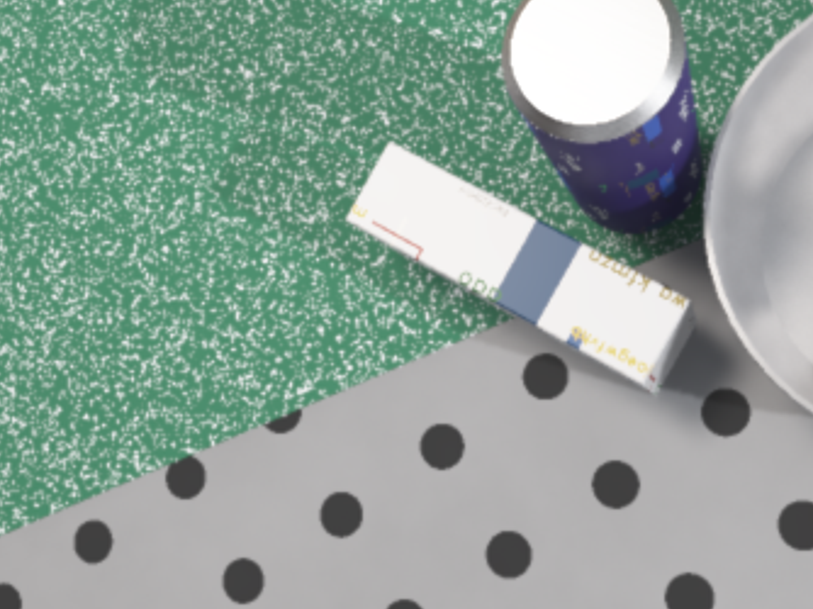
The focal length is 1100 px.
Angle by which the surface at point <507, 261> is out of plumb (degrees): 90
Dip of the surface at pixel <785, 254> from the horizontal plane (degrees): 0
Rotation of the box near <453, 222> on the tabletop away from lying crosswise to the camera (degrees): 31
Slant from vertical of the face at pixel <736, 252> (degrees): 22
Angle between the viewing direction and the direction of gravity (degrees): 19
